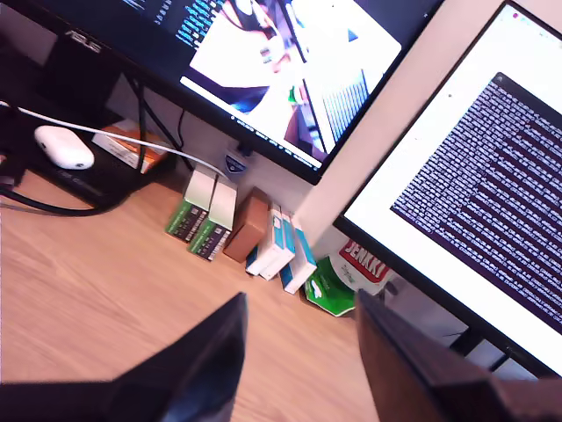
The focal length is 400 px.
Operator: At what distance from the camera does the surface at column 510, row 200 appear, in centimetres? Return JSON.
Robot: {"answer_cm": 47.7}
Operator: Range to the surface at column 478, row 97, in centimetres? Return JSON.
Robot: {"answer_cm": 47.2}
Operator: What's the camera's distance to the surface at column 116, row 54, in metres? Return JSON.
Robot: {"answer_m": 0.425}
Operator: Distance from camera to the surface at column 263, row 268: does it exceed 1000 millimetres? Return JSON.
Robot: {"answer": false}
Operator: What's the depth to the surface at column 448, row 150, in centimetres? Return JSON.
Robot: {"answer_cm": 48.4}
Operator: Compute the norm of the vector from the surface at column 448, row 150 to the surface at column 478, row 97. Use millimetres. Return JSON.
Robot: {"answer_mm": 69}
